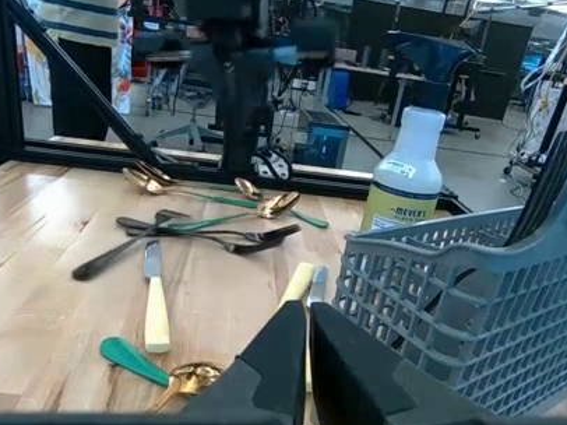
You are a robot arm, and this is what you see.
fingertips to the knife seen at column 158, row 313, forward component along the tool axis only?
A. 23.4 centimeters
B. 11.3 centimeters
A. 23.4 centimeters
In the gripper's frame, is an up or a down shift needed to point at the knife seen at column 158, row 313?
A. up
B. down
B. down
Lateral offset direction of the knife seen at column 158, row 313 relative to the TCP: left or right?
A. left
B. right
A. left
